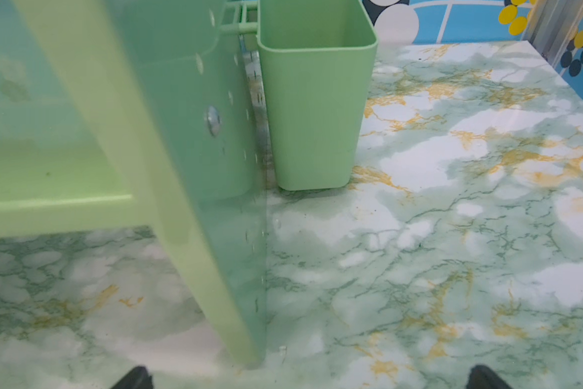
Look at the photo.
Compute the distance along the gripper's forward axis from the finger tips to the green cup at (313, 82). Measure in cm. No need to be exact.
12 centimeters.
